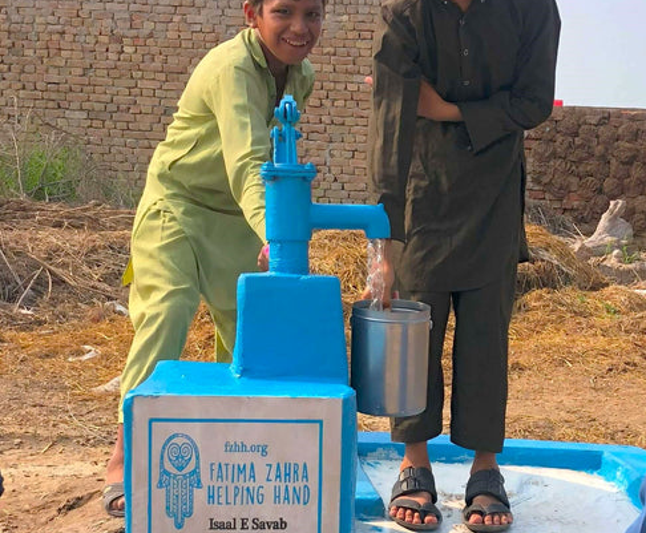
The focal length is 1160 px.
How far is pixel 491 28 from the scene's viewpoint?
116 inches

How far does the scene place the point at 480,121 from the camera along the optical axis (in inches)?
115

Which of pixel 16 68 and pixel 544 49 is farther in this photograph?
pixel 16 68

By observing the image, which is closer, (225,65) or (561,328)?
(225,65)

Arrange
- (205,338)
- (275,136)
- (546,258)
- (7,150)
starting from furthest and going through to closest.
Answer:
1. (7,150)
2. (546,258)
3. (205,338)
4. (275,136)

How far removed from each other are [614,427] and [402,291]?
2.56 meters

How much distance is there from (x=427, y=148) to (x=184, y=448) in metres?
1.14

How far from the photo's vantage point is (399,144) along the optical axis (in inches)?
116

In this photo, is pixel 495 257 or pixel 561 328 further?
pixel 561 328

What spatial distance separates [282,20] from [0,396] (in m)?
3.18

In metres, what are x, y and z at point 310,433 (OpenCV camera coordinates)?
(-0.02, 0.33, 2.27)

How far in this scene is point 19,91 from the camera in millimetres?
12753

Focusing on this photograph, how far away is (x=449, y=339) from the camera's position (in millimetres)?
7441

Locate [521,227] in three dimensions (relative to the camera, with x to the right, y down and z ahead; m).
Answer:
(0.53, -0.10, 3.13)

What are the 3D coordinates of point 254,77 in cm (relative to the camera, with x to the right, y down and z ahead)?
(-18, -49, 307)

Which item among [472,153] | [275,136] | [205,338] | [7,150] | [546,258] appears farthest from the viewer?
[7,150]

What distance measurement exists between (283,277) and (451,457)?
137 cm

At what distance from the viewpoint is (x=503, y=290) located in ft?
10.0

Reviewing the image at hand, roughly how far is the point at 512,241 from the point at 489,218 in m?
0.10

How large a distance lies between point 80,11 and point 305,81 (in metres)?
9.74

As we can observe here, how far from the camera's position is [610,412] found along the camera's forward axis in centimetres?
561

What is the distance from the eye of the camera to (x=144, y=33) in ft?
41.2

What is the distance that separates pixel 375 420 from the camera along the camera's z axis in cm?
518
